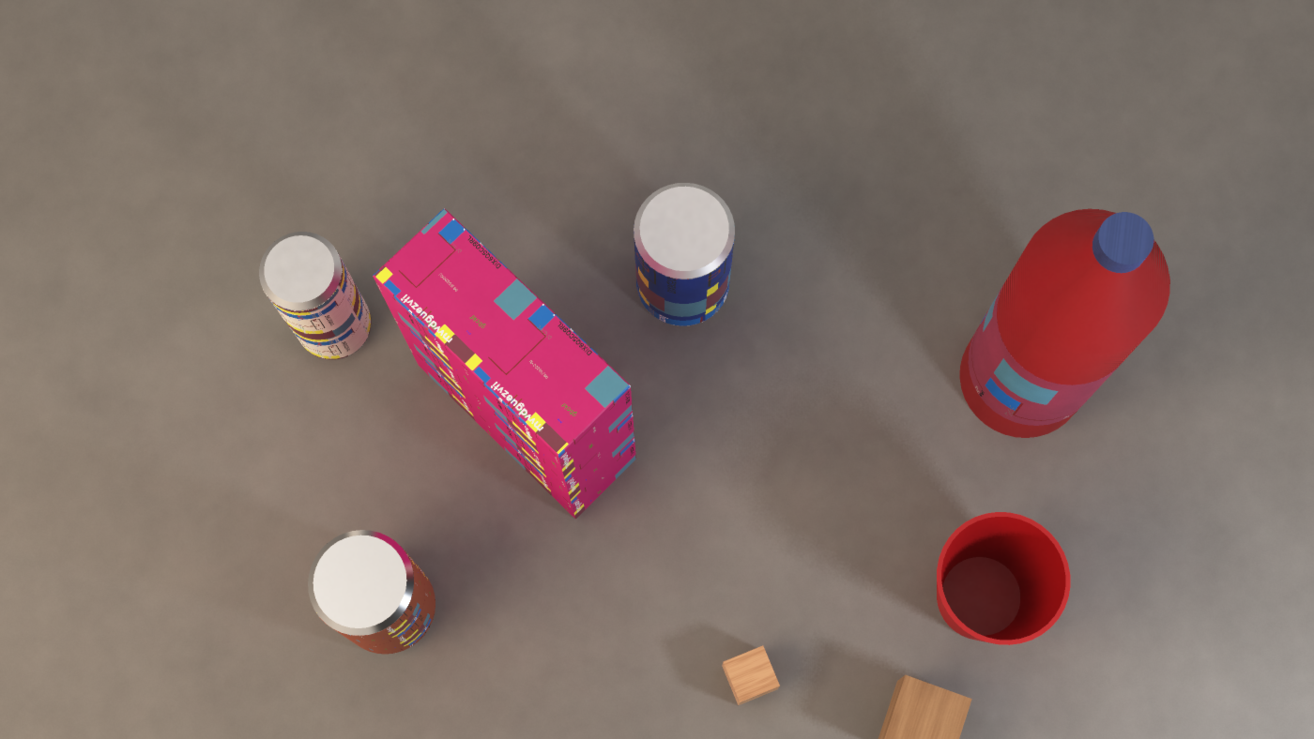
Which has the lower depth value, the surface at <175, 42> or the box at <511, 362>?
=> the box at <511, 362>
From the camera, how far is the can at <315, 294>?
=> around 1.21 metres
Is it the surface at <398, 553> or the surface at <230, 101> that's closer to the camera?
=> the surface at <398, 553>
